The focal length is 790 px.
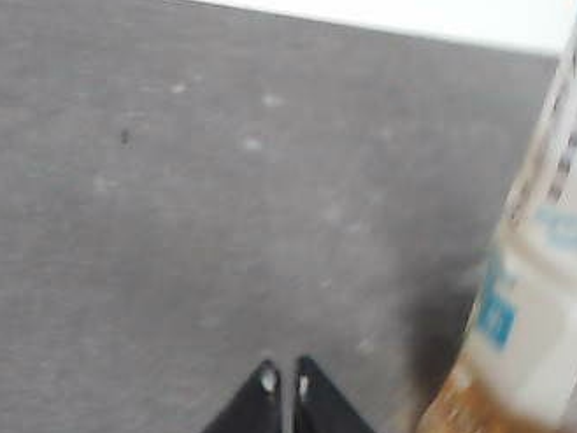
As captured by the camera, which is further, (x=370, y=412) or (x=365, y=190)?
(x=365, y=190)

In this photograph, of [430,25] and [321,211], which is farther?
[430,25]

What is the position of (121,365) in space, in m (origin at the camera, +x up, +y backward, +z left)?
(-0.057, -0.306, 0.063)

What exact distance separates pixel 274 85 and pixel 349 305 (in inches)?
9.94

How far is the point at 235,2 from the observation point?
27.12 inches

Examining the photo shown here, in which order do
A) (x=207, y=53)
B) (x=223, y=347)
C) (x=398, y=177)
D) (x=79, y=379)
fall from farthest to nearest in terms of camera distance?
(x=207, y=53) → (x=398, y=177) → (x=223, y=347) → (x=79, y=379)

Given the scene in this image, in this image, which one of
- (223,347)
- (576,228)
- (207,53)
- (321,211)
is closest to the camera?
(576,228)

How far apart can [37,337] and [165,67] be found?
298 millimetres

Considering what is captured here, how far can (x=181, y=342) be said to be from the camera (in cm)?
32.3

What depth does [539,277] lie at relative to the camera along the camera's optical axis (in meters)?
0.233

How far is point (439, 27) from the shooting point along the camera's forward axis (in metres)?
0.710

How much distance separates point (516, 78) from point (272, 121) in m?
0.271

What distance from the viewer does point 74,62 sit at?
0.541 meters

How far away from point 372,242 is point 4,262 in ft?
0.594

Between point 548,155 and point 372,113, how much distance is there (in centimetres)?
34.2

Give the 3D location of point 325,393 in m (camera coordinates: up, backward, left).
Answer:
(-0.024, -0.109, -0.005)

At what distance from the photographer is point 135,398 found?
29.2 cm

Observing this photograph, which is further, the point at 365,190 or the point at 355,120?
the point at 355,120

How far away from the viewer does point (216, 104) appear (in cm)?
52.8

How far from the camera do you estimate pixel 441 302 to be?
14.95 inches

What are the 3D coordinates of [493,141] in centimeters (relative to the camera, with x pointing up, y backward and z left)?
(5.3, -56.2, -14.5)

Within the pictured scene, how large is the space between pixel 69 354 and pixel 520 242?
17.2 centimetres

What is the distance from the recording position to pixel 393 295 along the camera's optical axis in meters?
0.378
